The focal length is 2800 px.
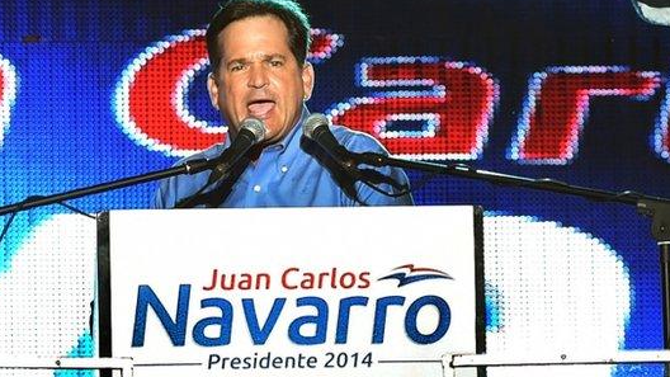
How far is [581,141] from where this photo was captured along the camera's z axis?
1015cm

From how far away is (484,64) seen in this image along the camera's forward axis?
1010 cm

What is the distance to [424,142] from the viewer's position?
1007 centimetres

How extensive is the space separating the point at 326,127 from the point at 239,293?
1167mm

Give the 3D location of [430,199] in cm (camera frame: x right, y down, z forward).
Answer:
(35, 4, 1024)

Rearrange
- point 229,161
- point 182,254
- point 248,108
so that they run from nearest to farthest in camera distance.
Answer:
point 182,254 < point 229,161 < point 248,108

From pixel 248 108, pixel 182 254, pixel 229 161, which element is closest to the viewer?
pixel 182 254

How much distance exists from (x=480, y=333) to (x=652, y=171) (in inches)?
184

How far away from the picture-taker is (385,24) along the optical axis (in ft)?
33.1

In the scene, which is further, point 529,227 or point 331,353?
point 529,227

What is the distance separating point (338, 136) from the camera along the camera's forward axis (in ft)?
32.0

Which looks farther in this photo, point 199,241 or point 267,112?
point 267,112

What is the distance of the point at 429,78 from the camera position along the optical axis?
10057mm

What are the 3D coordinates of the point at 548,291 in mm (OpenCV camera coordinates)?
(770, 370, 10081)

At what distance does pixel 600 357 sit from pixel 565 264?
461 centimetres

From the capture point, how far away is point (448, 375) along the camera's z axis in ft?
17.7

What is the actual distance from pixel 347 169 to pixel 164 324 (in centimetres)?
120

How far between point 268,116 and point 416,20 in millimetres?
947

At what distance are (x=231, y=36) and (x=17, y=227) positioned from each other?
1.13m

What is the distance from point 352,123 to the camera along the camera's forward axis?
33.0 feet

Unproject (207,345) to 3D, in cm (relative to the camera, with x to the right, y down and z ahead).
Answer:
(-25, 31, 552)

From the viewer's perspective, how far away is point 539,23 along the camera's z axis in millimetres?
10146

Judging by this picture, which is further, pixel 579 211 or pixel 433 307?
pixel 579 211
